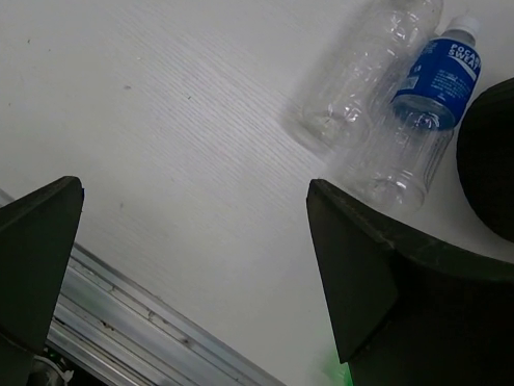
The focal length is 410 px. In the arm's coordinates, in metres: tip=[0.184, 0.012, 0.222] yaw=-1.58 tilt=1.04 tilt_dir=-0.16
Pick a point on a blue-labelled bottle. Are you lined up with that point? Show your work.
Blue-labelled bottle: at (428, 112)
Going straight down, the gripper lands at: (143, 192)
Error right in the image ~ 0.259 m
Error up in the image ~ 0.075 m
Image right, in the arm's axes = (cos(yaw), sin(yaw)) = (cos(-1.58), sin(-1.58)) = (-0.009, -1.000)
Image up, in the arm's axes = (-sin(yaw), cos(yaw)) = (1.000, -0.009)
Move = error right * image right + error up * image up = 0.259 * (-0.009, -1.000) + 0.075 * (1.000, -0.009) = (0.073, -0.260) m
Target = tip + move = (0.184, 0.012) + (0.073, -0.260) = (0.257, -0.248) m
Distance to move = sqrt(0.073**2 + (-0.260)**2) = 0.270 m
Lined up (within 0.02 m)? 0.270 >= 0.02, so no
